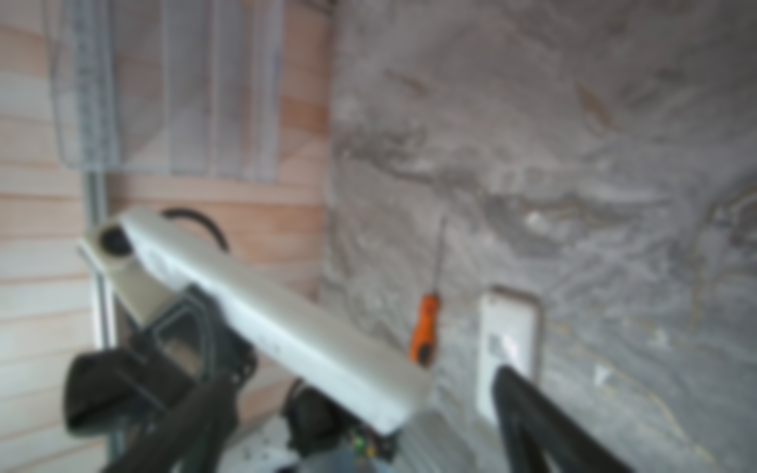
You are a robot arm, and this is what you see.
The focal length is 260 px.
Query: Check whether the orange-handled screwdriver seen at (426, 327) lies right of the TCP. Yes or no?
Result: Yes
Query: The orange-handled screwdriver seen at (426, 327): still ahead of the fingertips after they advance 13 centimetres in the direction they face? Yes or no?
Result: Yes
